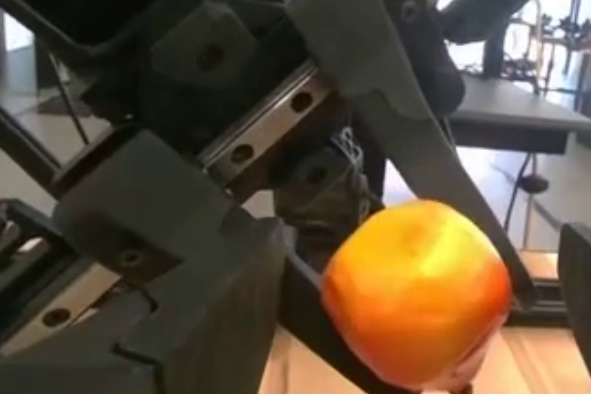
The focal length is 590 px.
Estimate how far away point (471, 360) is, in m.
0.100
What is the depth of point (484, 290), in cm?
9.6
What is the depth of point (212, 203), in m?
0.130
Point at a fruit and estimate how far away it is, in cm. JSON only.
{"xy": [416, 292], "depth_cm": 9.3}
